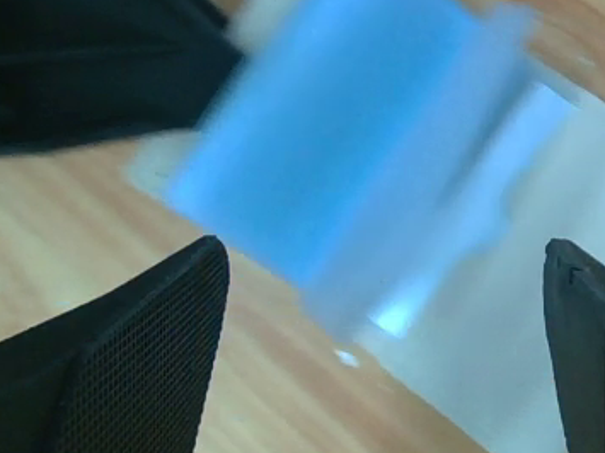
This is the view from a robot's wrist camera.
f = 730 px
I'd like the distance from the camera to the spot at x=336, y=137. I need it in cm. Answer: 20.7 centimetres.
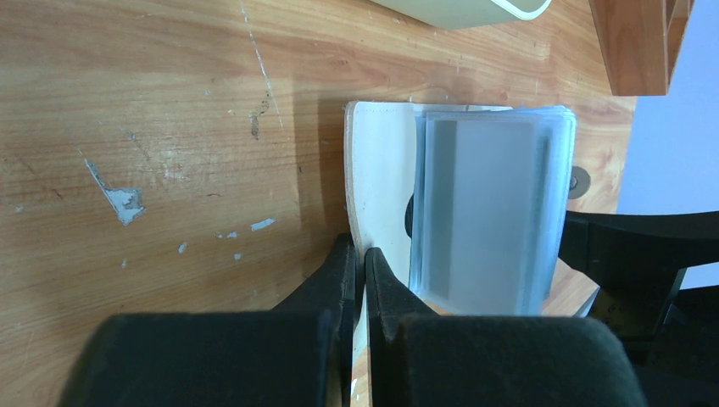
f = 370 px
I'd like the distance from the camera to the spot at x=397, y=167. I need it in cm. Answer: 15.4 centimetres.
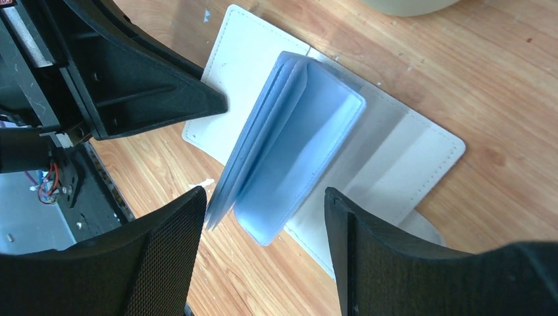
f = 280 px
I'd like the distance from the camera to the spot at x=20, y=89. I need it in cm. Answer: 16.3 centimetres.
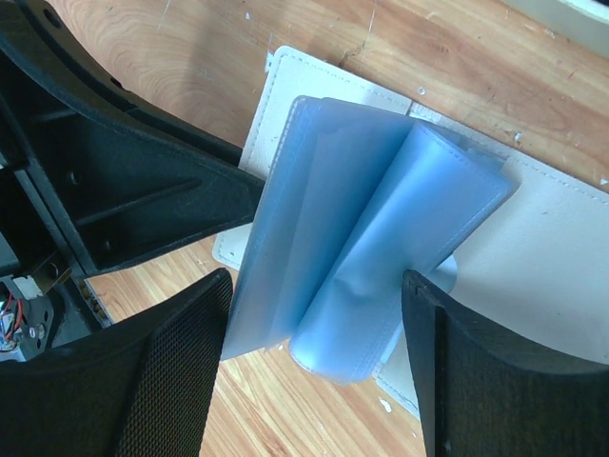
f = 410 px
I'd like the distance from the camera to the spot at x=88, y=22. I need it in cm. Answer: 30.1 centimetres.
